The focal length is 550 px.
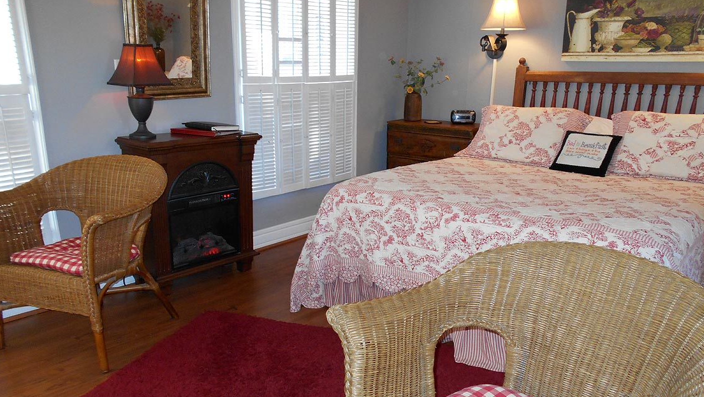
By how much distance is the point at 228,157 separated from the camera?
3.24 metres

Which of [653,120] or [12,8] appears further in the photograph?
[653,120]

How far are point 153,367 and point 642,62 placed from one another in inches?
140

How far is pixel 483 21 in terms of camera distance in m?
4.50

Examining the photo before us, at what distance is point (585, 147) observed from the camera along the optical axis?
10.9 feet

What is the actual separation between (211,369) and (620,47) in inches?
131

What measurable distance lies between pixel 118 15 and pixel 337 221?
5.35ft

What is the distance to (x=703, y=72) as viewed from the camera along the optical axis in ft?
11.6

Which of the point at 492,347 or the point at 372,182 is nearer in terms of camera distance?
the point at 492,347

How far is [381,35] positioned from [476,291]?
3.54 meters

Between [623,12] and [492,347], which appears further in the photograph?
[623,12]

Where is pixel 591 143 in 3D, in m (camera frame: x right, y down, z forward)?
(1.44, -0.33, 3.32)

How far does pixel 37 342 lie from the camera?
259 centimetres

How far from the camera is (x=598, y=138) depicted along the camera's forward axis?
3.33 meters

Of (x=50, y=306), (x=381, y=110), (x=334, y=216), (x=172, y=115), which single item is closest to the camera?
(x=50, y=306)

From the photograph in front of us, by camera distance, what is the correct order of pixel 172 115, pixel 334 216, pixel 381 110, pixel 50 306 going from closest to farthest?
1. pixel 50 306
2. pixel 334 216
3. pixel 172 115
4. pixel 381 110

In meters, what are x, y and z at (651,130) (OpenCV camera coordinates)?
(1.74, -0.39, 3.22)

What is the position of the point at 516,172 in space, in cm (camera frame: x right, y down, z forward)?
(98, -16, 328)

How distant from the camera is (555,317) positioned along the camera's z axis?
1461mm

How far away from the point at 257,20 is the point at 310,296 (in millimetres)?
1835

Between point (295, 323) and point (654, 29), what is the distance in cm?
299

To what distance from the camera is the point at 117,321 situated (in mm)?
2804

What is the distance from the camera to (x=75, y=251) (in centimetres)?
246
